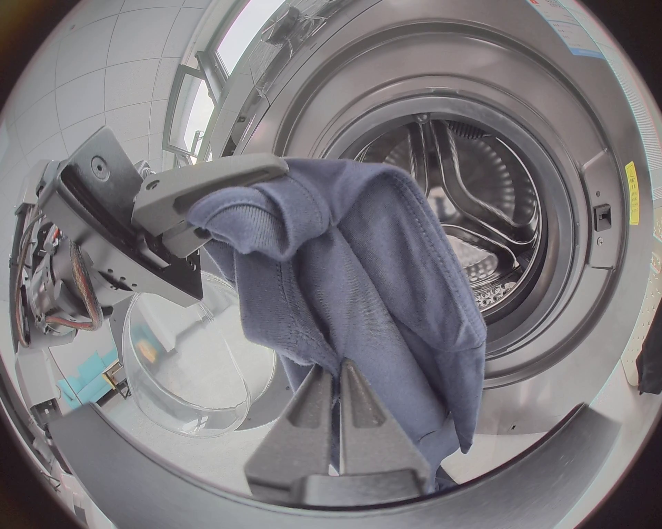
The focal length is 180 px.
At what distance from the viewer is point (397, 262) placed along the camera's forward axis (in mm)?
92

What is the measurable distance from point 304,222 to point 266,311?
4.0 centimetres

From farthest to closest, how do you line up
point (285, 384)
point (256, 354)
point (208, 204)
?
point (285, 384), point (256, 354), point (208, 204)

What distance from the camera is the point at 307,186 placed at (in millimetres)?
77

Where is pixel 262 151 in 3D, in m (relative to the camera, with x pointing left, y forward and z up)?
(0.099, 0.223, 0.163)

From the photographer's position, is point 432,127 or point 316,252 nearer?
point 316,252

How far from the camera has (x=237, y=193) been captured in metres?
0.060

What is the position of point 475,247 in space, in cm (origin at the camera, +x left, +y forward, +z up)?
(-35.2, 36.1, 4.1)

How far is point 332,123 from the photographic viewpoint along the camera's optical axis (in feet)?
0.528

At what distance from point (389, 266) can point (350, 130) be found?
0.468 feet

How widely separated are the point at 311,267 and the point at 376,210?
4.3 centimetres

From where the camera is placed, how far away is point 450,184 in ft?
1.066

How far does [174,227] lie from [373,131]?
0.176 m

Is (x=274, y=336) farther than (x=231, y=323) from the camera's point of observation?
No

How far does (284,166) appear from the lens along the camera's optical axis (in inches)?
2.96

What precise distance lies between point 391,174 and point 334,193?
0.028 meters

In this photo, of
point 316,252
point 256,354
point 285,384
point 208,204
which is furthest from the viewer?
point 285,384

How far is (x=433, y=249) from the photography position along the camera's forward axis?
7.9 cm

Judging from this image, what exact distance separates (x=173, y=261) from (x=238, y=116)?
0.843 feet

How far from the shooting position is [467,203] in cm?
32.4

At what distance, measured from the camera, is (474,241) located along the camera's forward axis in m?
0.357

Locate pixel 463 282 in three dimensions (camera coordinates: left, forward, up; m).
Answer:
(-0.065, 0.075, -0.009)

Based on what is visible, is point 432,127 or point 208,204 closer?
point 208,204
